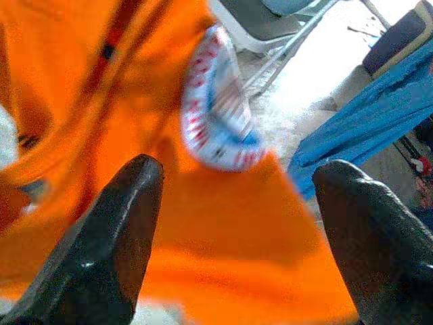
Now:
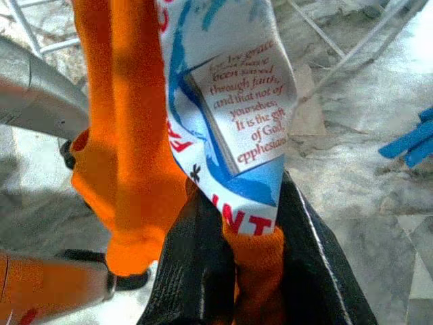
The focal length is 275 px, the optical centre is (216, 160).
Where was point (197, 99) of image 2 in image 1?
moved
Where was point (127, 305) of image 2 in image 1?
out of view
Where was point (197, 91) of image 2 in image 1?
moved
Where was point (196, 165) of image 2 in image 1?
moved
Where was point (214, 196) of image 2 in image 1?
moved
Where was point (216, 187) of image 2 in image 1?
moved
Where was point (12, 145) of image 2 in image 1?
out of view
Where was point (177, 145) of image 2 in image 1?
moved
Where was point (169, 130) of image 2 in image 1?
moved
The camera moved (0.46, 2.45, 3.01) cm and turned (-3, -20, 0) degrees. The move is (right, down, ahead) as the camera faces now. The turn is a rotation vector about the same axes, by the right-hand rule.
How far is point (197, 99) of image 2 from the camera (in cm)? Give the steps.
Same point in image 1: it moved, so can't triangulate
Depth ≈ 6.3 cm
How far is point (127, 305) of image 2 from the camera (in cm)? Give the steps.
Same point in image 1: out of view, so can't triangulate
Depth ≈ 71.5 cm
